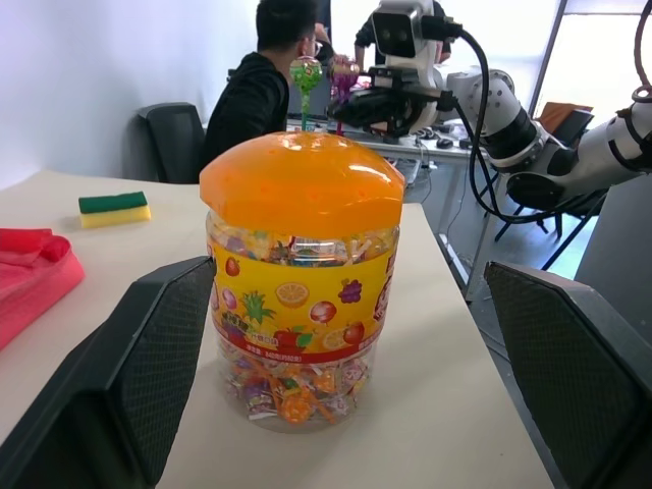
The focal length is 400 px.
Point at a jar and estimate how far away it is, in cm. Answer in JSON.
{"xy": [303, 307], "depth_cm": 25.0}
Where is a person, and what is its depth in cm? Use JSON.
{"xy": [254, 92], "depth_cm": 106.6}
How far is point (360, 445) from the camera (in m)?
0.30
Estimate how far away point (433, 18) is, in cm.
34.8
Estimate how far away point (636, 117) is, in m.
0.36
